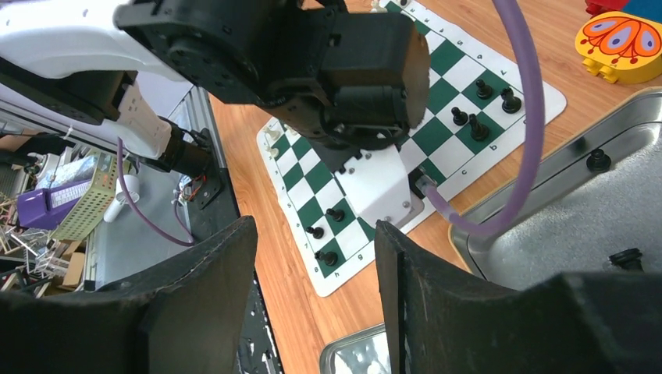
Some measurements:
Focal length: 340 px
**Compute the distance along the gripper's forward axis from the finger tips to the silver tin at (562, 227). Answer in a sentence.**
The silver tin at (562, 227) is 2.8 in ahead.

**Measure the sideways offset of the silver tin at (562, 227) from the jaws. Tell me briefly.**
8.0 in to the right, approximately.

